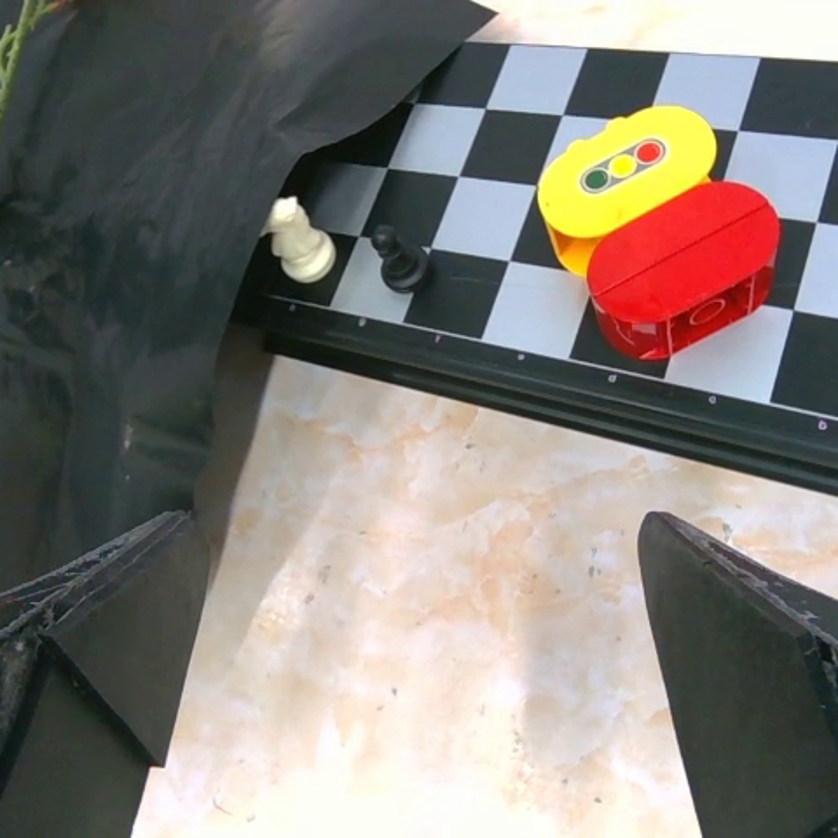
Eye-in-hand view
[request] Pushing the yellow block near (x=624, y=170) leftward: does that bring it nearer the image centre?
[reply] Yes.
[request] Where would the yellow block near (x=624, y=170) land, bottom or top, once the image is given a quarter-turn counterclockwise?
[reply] Top.
